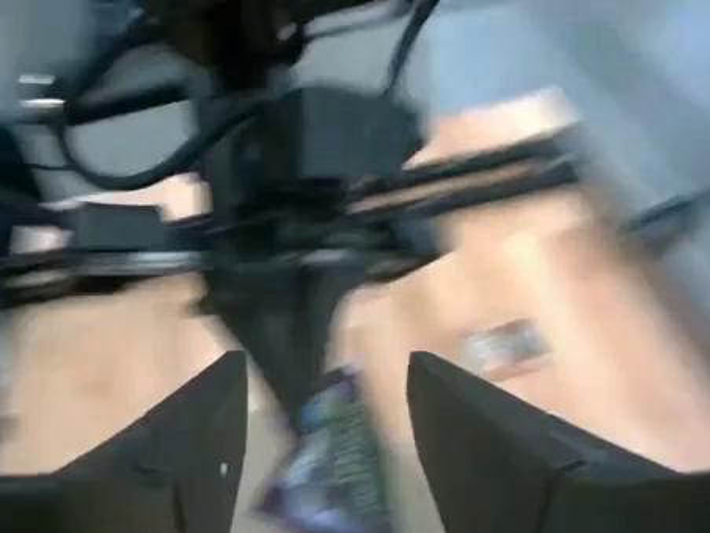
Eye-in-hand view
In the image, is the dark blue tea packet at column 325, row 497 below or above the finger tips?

In the image, the dark blue tea packet at column 325, row 497 is below the finger tips.

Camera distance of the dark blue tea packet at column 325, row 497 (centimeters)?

It's roughly 18.1 cm from the lens.

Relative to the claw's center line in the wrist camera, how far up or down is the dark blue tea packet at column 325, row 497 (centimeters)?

Around 7.9 cm down, I think.

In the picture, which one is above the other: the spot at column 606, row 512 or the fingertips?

The fingertips appear above the spot at column 606, row 512 in the picture.

